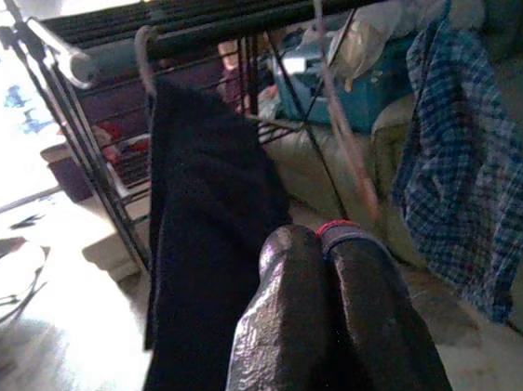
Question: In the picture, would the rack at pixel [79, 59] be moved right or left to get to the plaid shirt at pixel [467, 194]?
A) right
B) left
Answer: A

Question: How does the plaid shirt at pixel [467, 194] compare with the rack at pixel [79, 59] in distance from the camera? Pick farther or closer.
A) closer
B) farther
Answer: B

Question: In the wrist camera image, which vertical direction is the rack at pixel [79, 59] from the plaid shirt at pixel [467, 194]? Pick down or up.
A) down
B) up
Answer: B

